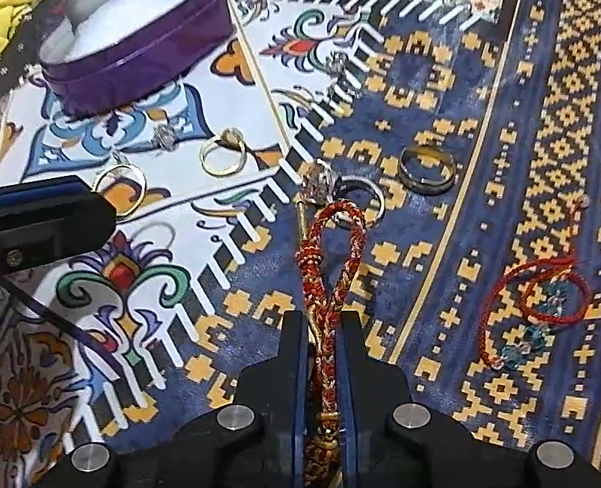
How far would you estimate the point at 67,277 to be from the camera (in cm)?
14.3

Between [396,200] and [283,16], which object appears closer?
[396,200]

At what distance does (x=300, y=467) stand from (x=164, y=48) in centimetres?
19.0

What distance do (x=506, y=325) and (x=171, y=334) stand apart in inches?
4.24

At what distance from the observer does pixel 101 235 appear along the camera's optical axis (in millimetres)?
136

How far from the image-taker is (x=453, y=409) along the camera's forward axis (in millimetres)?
125

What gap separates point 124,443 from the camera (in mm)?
110

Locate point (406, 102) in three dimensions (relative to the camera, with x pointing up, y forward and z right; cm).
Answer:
(6.2, 19.3, 4.6)

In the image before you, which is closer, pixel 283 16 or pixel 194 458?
pixel 194 458

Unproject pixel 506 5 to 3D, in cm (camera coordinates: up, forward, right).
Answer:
(11.3, 18.5, 9.9)

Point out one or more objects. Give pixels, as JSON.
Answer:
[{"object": "braided red-gold bracelet", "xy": [327, 287]}]

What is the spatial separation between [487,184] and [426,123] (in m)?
0.04

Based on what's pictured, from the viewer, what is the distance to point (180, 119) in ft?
0.64

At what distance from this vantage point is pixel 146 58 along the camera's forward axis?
0.634 ft

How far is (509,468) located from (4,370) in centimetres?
15.3

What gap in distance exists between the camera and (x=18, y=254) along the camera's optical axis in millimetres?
106

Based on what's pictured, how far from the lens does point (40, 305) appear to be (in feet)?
0.46

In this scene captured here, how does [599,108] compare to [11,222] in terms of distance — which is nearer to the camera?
[11,222]
